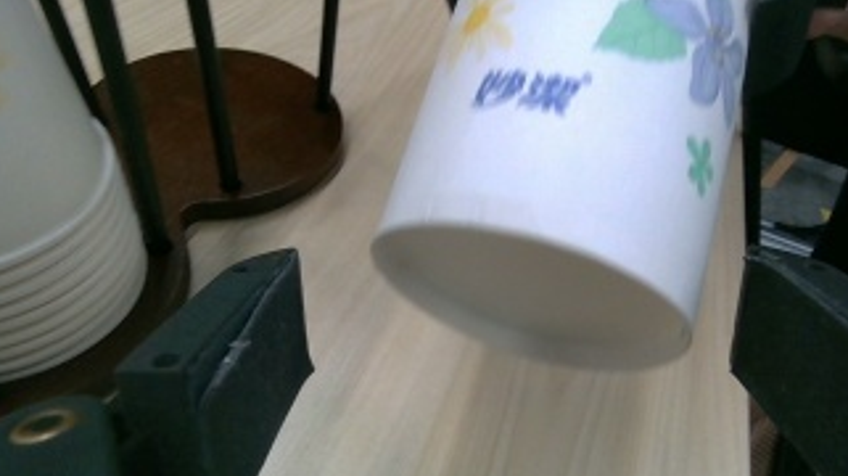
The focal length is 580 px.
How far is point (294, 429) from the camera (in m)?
0.176
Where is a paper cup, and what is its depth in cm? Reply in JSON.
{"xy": [545, 236], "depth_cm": 7.9}
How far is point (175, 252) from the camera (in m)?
0.197
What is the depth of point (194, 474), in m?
0.066
